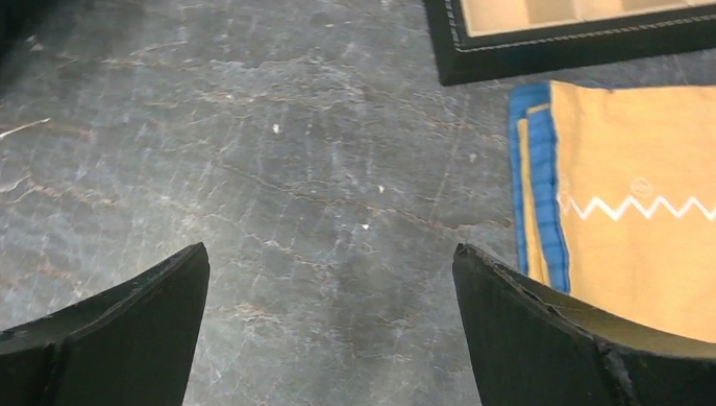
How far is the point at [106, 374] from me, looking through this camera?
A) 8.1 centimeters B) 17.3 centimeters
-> A
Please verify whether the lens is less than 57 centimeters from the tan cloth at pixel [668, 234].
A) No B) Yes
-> B
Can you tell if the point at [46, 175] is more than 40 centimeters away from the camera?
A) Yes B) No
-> B
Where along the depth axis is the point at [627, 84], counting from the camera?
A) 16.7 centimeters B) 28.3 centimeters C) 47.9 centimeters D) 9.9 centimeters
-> B
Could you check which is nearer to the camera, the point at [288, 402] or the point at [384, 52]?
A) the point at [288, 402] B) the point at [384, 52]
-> A
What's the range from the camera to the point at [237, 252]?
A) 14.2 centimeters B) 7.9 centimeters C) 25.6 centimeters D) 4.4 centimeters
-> C
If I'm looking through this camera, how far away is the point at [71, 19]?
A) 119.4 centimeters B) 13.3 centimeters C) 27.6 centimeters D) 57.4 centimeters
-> C
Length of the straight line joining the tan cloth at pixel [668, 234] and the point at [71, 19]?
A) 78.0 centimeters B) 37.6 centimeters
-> B
